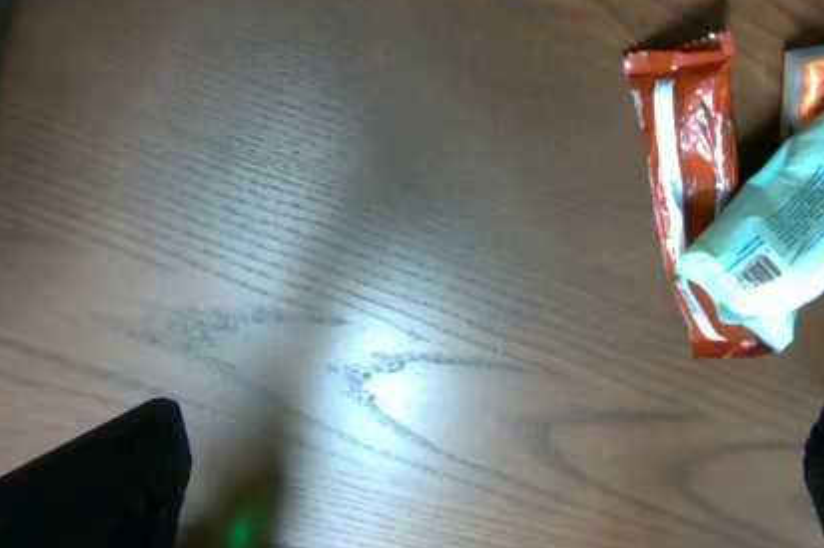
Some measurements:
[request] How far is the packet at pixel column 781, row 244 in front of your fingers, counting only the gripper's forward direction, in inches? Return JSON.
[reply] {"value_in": 7.2}
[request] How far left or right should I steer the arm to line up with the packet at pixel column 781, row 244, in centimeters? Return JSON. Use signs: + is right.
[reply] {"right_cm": 12.8}
